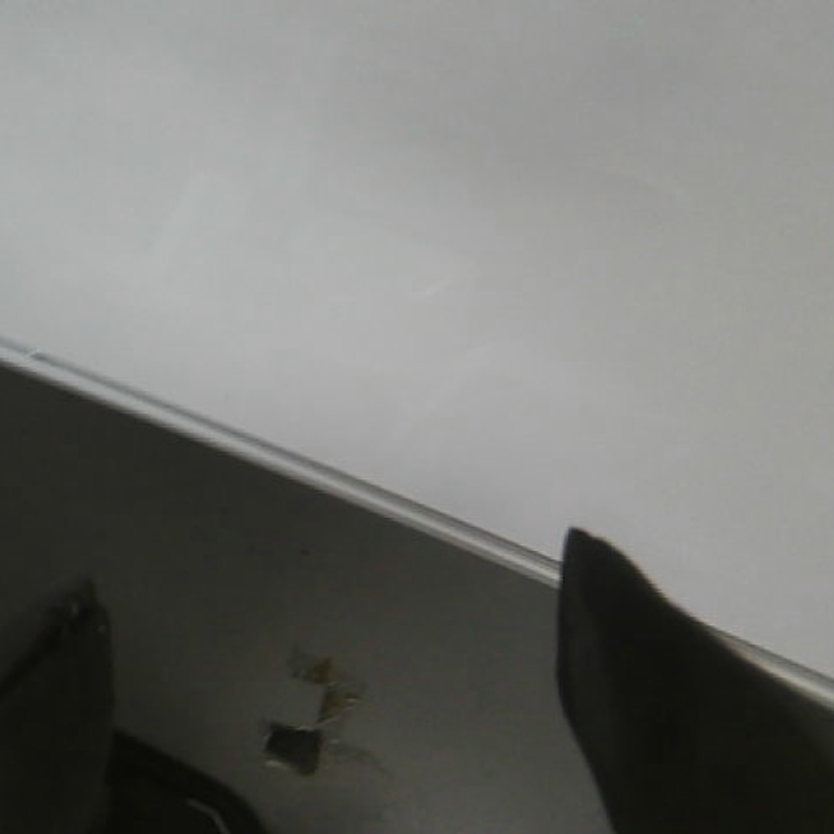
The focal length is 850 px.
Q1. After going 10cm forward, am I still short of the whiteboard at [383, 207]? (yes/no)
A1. Yes

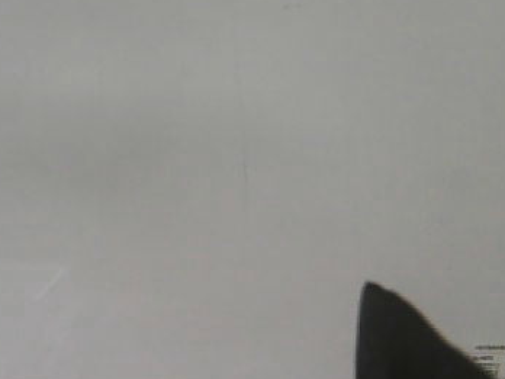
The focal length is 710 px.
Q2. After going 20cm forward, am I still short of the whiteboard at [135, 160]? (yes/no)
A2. Yes

